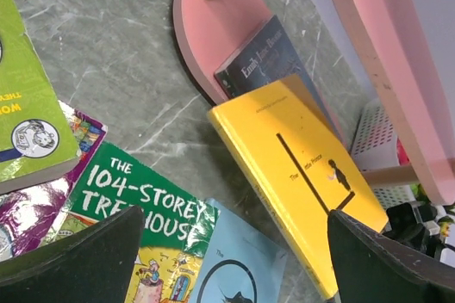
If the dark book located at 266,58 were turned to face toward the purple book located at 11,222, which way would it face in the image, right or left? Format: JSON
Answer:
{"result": "left"}
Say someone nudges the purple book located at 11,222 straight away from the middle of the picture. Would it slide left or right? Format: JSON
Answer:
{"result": "left"}
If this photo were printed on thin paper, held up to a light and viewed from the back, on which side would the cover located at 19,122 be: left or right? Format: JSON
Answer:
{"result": "right"}
